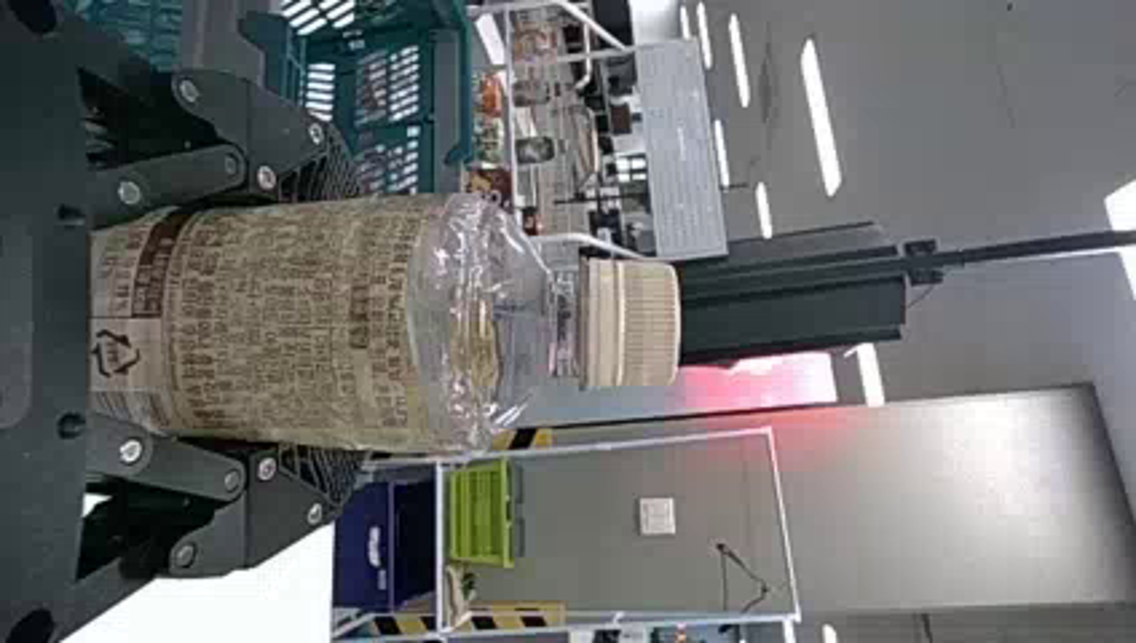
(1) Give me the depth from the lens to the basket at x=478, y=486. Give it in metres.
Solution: Around 1.926 metres.
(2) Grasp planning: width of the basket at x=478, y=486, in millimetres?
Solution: Around 199 millimetres.
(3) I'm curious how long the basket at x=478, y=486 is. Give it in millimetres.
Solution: Around 313 millimetres.
